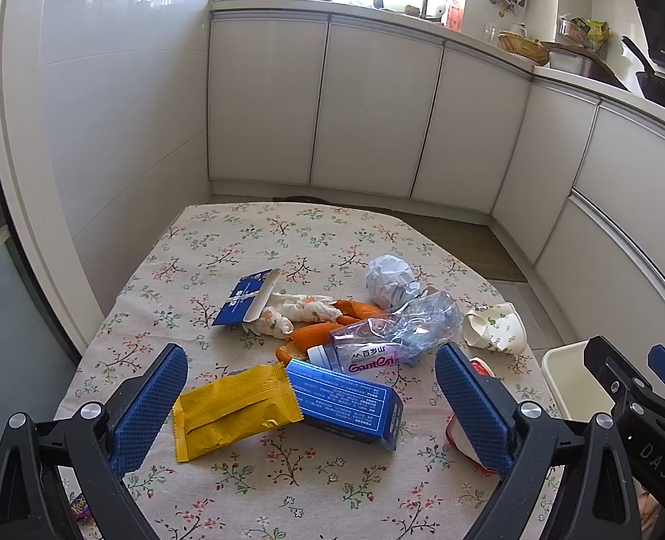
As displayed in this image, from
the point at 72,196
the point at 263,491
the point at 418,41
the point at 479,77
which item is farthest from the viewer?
the point at 479,77

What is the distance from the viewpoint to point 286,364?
0.314 m

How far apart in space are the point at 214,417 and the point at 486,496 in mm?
289

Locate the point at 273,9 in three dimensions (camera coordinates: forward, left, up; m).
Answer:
(0.706, 0.176, 0.842)

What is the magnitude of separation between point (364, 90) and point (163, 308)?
923mm

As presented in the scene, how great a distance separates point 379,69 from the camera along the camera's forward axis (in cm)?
85.8

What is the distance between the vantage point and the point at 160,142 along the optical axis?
0.649 meters

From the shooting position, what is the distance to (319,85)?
2.927 feet

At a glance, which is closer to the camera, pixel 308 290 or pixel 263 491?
pixel 263 491

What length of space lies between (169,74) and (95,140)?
1.119ft

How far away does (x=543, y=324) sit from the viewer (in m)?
0.835

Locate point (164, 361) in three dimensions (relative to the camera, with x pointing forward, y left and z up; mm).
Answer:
(91, 57, -32)

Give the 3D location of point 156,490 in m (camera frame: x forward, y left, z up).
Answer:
(0.188, 0.154, -0.203)

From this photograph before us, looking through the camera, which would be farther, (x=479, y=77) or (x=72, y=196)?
(x=479, y=77)

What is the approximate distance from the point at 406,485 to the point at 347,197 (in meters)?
1.081

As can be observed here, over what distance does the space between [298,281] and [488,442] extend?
38.3 cm

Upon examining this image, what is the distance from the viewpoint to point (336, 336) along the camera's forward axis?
0.320 meters

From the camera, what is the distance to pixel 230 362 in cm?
31.8

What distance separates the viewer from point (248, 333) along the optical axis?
35.7cm

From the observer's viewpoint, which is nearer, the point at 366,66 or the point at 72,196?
the point at 72,196

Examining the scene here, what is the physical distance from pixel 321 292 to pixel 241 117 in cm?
82.2

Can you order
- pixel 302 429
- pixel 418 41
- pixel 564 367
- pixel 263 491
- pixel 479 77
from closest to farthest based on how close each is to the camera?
pixel 263 491 < pixel 302 429 < pixel 564 367 < pixel 418 41 < pixel 479 77

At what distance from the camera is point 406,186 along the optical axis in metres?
1.147
